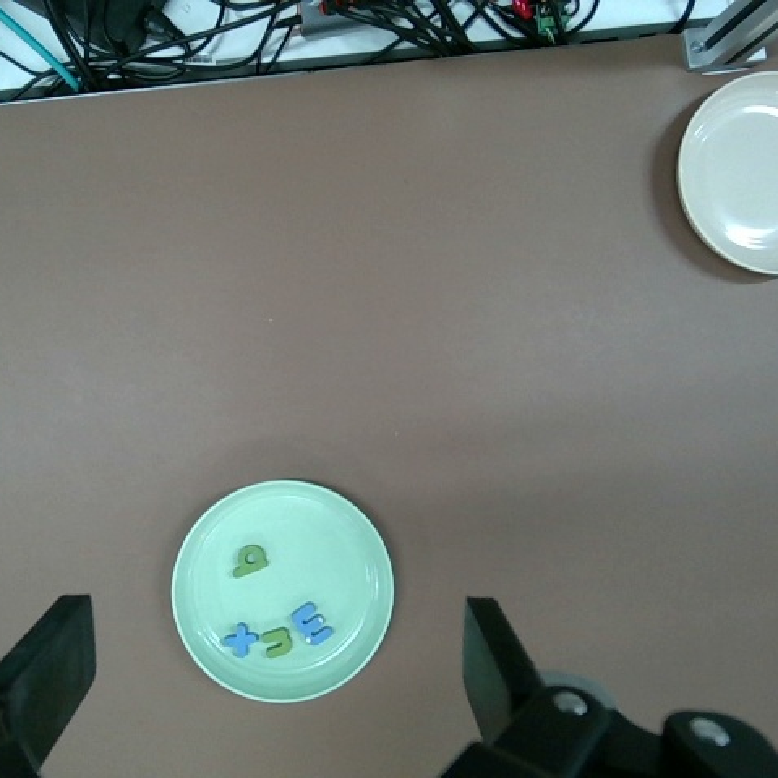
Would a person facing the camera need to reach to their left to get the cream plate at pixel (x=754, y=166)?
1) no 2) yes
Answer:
2
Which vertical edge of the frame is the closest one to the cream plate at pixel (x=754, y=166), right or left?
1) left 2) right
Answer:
2
